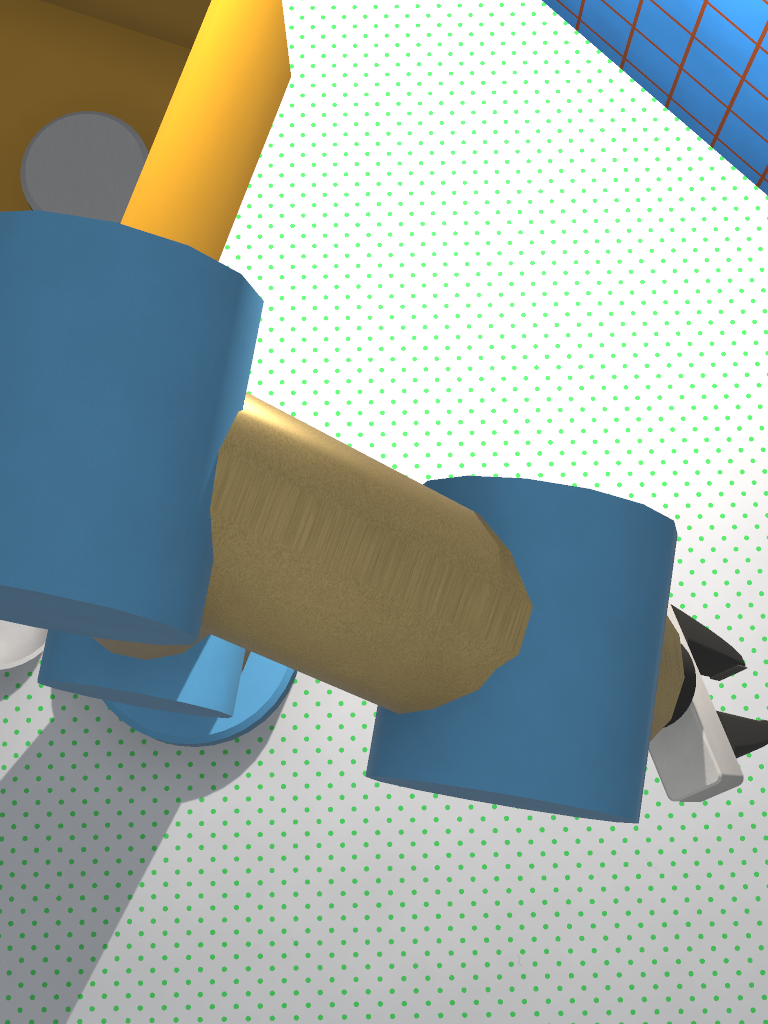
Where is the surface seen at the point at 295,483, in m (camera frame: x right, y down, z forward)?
(-0.028, -0.009, 0.504)

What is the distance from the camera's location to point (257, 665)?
3.188ft

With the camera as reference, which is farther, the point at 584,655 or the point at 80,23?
the point at 80,23

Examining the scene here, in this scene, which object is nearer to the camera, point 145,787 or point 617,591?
point 617,591

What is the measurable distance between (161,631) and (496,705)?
0.415ft

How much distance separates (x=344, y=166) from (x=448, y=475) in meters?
0.225

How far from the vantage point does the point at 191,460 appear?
0.474m

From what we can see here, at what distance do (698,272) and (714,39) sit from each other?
0.511ft

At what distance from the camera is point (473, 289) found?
3.473 ft

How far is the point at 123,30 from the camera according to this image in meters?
1.095

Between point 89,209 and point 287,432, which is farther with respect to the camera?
point 89,209

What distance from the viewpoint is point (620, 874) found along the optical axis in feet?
3.215

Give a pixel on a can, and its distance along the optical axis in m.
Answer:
(83, 166), 1.036 m

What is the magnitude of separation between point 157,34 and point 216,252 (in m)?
0.166

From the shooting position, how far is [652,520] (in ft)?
1.897

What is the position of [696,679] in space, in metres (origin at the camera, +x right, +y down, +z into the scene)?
(0.144, 0.077, 0.735)

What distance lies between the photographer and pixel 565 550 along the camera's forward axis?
560 millimetres

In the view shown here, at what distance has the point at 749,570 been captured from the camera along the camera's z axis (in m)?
1.019
